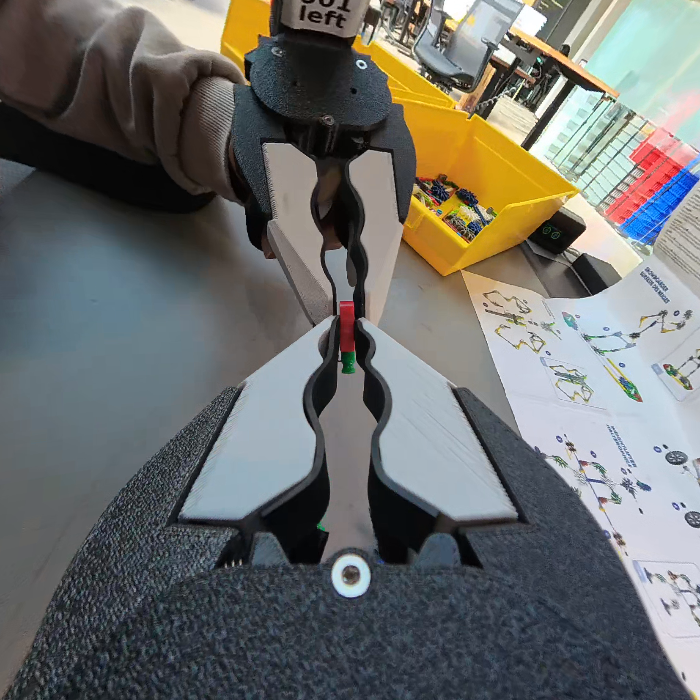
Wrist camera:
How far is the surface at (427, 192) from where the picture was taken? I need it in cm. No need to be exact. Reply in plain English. The range from the camera to the surface at (427, 192) is 53cm.
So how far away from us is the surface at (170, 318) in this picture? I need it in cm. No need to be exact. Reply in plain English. The depth of the surface at (170, 318) is 23cm.
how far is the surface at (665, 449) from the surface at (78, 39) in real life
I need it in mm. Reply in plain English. Taking depth into account, the surface at (78, 39) and the surface at (665, 449) are 589mm apart.
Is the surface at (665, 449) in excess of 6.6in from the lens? Yep
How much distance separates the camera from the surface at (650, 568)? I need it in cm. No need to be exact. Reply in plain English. Seen from the camera, the surface at (650, 568) lies at a depth of 25cm.
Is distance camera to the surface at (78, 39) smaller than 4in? Nope
